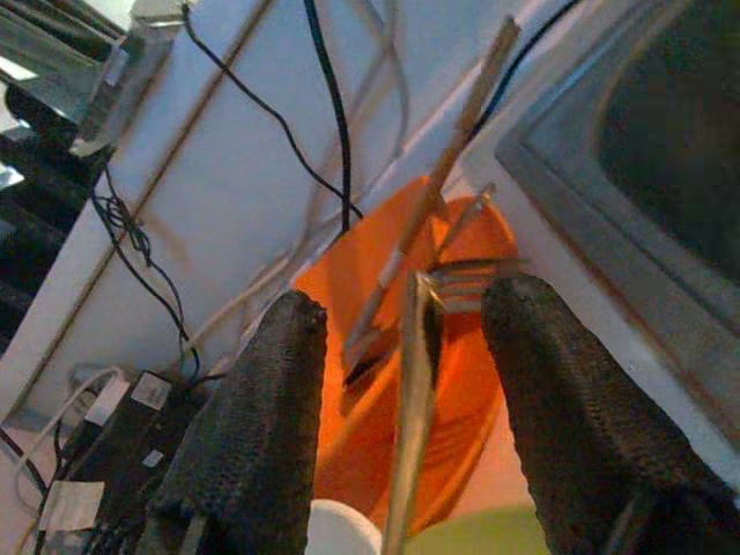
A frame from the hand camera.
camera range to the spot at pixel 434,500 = 19.0 cm
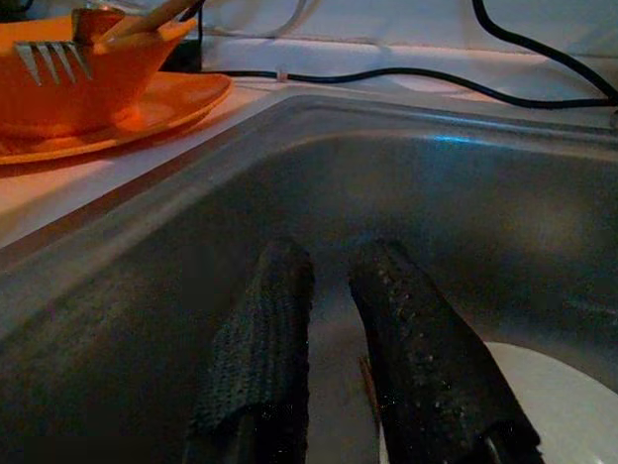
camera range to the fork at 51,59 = 19.3 cm
